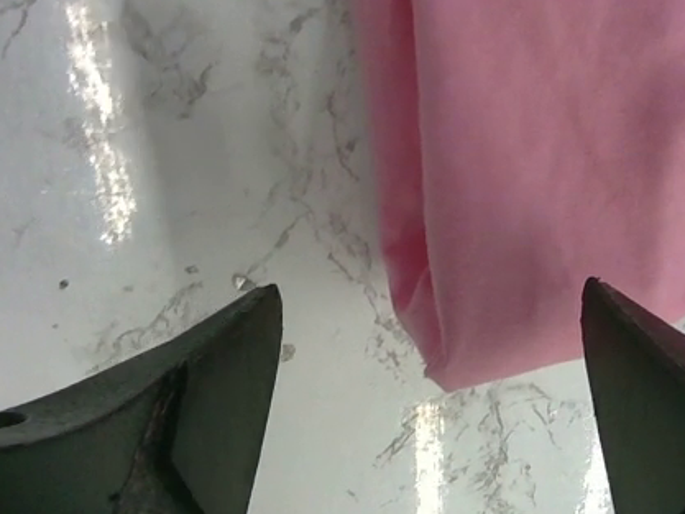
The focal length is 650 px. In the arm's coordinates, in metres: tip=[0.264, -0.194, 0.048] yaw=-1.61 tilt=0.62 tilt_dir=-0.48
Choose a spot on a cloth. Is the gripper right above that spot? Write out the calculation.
Cloth: at (654, 46)
Where the gripper would land: (403, 261)
Gap right in the image ~ 0.066 m
Gap up in the image ~ 0.055 m
Image right, in the arm's axes = (cos(yaw), sin(yaw)) = (cos(-1.61), sin(-1.61)) = (-0.039, -0.999)
Image up, in the arm's axes = (-sin(yaw), cos(yaw)) = (0.999, -0.039)
Move = gap right * image right + gap up * image up = 0.066 * (-0.039, -0.999) + 0.055 * (0.999, -0.039) = (0.052, -0.068) m
New position = tip + move = (0.264, -0.194) + (0.052, -0.068) = (0.316, -0.262) m
Distance to move = sqrt(0.052**2 + (-0.068)**2) = 0.086 m
Lined up (within 0.02 m)? 0.086 >= 0.02, so no
